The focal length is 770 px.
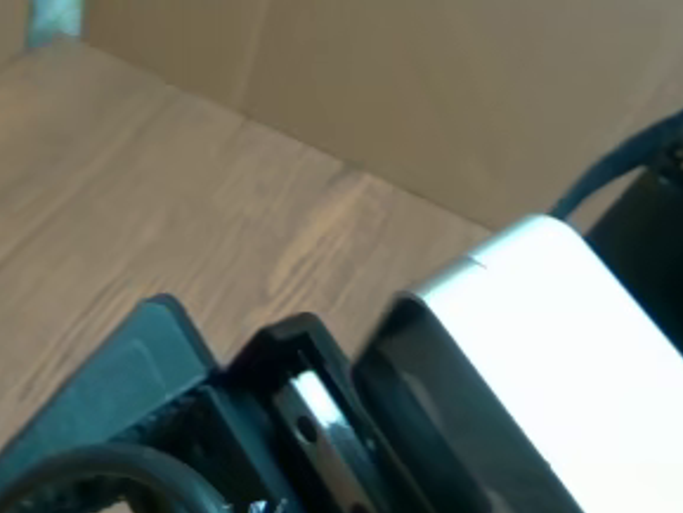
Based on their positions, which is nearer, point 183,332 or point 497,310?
point 497,310

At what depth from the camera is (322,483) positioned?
148mm

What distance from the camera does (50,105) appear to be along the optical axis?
0.79 metres

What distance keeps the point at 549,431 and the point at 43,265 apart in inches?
23.83

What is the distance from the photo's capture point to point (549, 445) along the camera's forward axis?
0.09m

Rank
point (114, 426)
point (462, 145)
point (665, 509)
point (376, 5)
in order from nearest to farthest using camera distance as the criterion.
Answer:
point (665, 509), point (114, 426), point (376, 5), point (462, 145)

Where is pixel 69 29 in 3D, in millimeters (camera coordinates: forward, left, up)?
(898, 327, 273)

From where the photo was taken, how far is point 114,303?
24.78 inches

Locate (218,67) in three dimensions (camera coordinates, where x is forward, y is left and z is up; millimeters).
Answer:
(879, 143, 216)

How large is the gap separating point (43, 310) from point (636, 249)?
524 millimetres

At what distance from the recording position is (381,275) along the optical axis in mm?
778

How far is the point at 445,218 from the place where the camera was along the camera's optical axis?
2.919 feet

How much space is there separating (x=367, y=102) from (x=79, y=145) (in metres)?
0.31

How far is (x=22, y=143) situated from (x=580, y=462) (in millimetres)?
740

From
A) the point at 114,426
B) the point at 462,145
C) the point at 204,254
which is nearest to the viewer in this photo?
the point at 114,426

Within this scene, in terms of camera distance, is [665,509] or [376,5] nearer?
[665,509]

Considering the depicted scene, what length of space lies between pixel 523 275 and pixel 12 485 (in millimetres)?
86

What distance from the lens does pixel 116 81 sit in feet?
2.84

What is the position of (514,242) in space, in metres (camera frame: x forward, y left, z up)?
(0.100, -0.021, 0.002)

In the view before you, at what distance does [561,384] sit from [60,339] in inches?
21.70

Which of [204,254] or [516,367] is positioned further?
[204,254]

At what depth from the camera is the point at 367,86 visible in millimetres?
842

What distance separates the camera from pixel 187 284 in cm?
67.3
